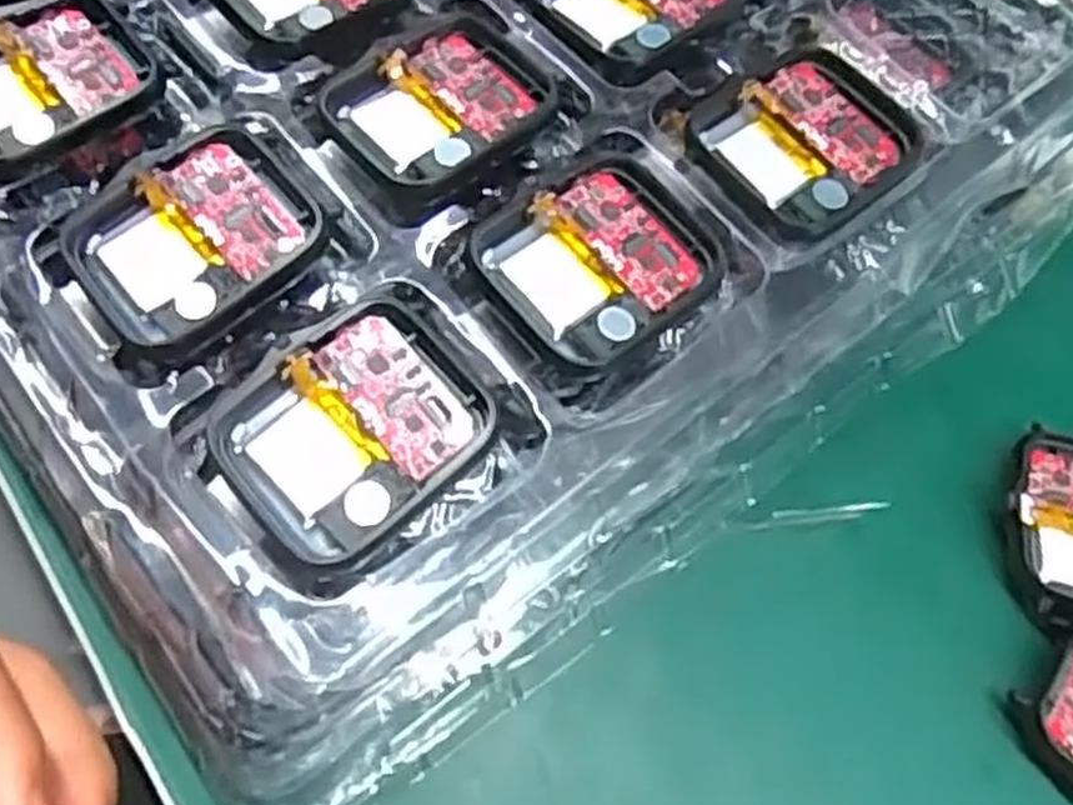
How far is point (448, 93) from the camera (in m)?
0.205
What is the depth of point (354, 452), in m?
0.168
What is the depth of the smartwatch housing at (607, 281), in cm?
19.1
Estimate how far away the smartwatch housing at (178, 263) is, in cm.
18.7
